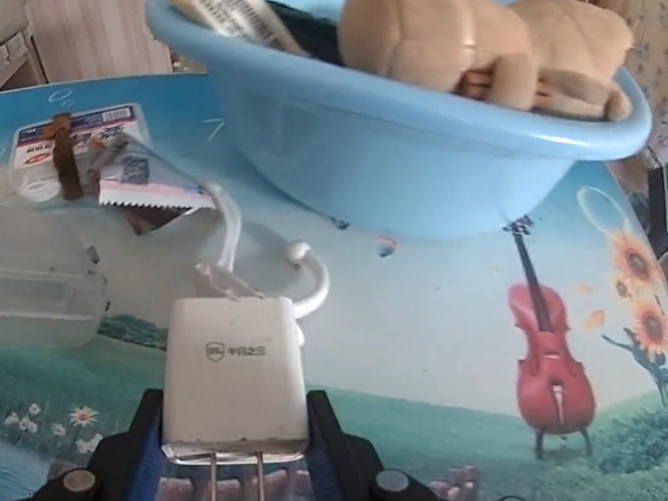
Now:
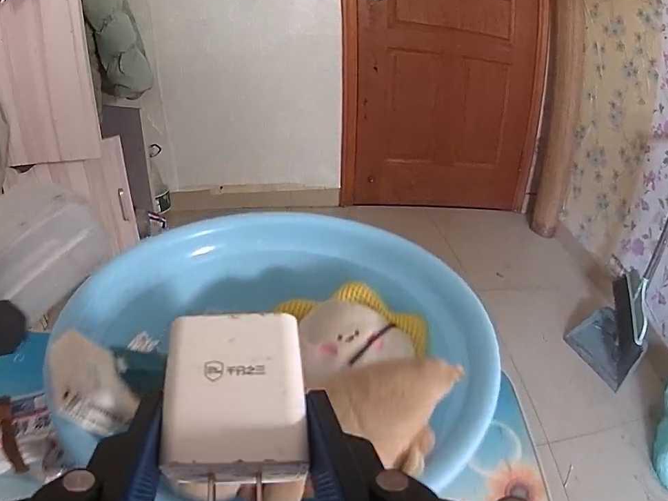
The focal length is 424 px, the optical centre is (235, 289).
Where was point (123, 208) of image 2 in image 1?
hidden
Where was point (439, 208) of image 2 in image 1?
hidden
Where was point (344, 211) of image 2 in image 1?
hidden
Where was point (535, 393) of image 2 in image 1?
hidden
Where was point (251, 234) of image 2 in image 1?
out of view
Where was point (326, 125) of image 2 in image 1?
out of view
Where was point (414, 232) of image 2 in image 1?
hidden
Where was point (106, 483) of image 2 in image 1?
on the gripper
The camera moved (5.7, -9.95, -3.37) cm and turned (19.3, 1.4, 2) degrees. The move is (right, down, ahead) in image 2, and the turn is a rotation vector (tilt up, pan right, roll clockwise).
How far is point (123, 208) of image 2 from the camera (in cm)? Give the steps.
In image 1: hidden, so can't triangulate
Depth ≈ 112.2 cm
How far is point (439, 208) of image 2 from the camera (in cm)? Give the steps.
In image 1: hidden, so can't triangulate
Depth ≈ 164.4 cm
